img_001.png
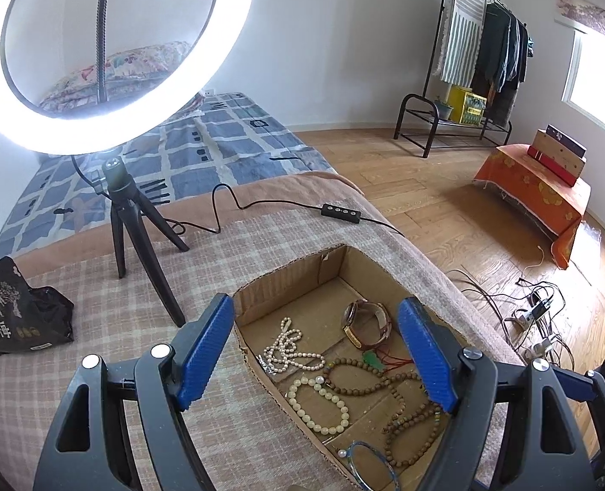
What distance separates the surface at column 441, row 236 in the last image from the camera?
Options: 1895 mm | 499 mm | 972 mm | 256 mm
972 mm
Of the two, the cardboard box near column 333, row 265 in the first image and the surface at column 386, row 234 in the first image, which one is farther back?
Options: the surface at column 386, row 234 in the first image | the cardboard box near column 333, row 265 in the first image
the surface at column 386, row 234 in the first image
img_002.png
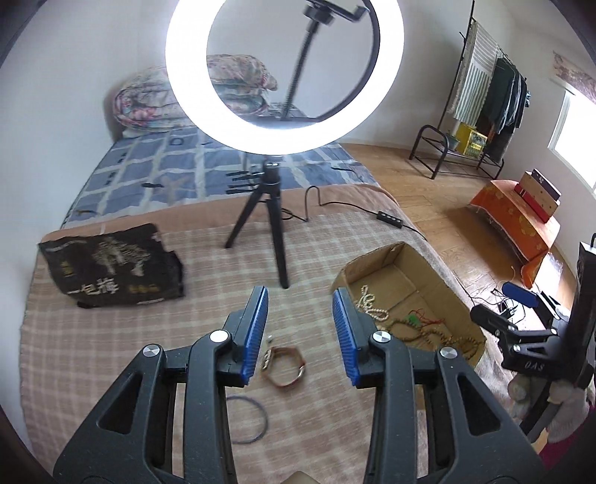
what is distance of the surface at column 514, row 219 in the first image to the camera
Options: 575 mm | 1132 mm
1132 mm
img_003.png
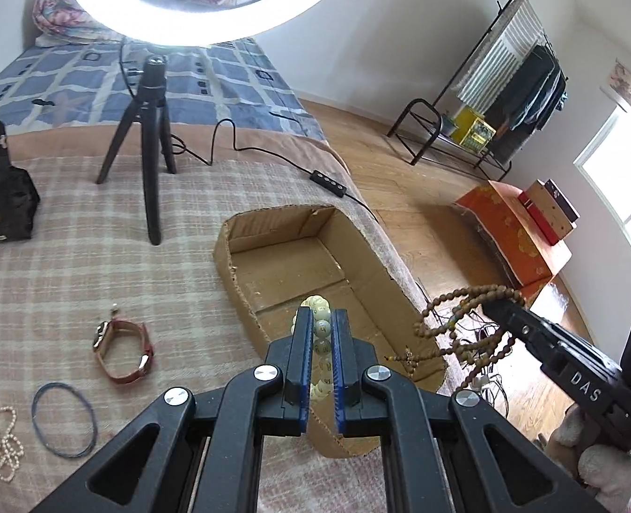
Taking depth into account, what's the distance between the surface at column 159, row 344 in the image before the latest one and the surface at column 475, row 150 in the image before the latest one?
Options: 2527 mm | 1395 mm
2527 mm
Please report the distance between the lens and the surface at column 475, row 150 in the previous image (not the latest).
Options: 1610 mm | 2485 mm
1610 mm
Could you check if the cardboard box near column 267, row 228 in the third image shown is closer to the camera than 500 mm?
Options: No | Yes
Yes
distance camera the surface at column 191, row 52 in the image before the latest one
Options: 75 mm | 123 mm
123 mm
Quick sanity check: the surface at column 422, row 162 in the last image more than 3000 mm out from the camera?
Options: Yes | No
No
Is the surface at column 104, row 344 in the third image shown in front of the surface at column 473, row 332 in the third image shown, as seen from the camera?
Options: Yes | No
Yes
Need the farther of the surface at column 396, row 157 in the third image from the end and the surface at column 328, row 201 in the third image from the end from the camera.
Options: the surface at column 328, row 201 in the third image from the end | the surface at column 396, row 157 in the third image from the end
the surface at column 396, row 157 in the third image from the end
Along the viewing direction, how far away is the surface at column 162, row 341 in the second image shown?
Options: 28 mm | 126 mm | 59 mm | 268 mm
268 mm
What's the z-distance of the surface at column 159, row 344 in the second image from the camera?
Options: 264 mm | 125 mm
264 mm
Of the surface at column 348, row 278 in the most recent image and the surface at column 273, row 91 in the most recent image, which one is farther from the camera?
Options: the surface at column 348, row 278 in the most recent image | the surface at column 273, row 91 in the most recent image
the surface at column 273, row 91 in the most recent image
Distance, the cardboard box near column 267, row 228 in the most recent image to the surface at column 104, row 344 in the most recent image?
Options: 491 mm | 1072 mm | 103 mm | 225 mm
225 mm
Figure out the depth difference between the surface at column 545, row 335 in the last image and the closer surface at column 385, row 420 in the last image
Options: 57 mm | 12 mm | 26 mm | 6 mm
57 mm
